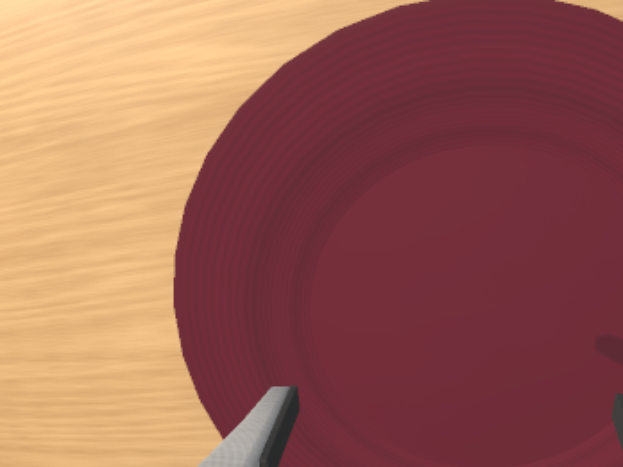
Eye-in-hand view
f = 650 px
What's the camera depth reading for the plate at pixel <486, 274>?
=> 218 mm
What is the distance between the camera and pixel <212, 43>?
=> 218 mm
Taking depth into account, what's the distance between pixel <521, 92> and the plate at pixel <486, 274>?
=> 65 mm
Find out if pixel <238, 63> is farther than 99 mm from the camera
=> yes
